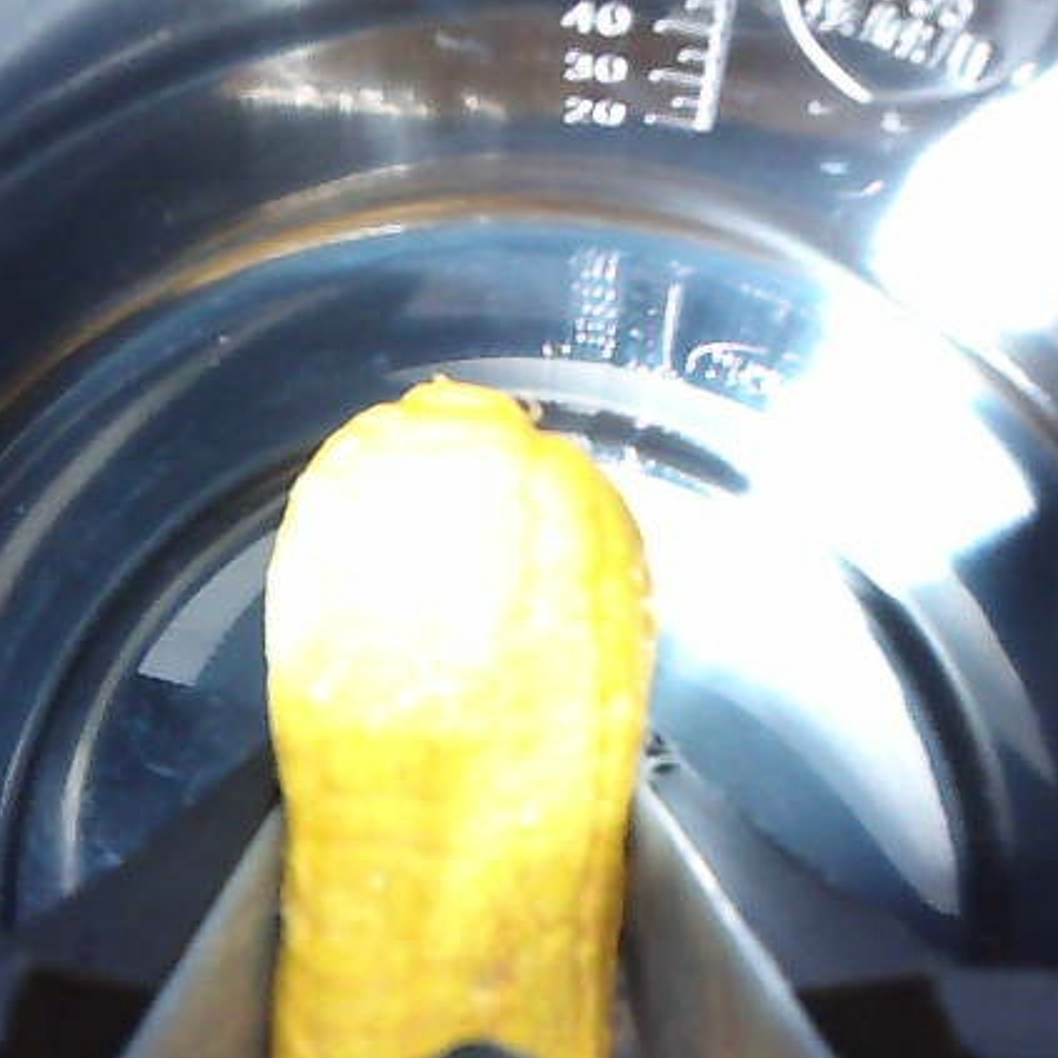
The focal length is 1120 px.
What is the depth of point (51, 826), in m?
0.17
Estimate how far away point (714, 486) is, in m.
0.17
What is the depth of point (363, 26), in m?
0.13
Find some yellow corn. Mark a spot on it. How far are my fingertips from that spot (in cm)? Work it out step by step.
Where the fingertips would meet: at (459, 753), depth ≈ 13.4 cm
Yellow corn: at (456, 741), depth ≈ 9.8 cm
Ahead = object depth - fingertip depth = 9.8 - 13.4 = -3.6 cm
Right of the fingertips ≈ 0.0 cm
Down from the fingertips ≈ -0.8 cm
Distance = sqrt(ahead^2 + right^2 + down^2) = sqrt((-3.6)^2 + 0.0^2 + (-0.8)^2) = 3.7 cm
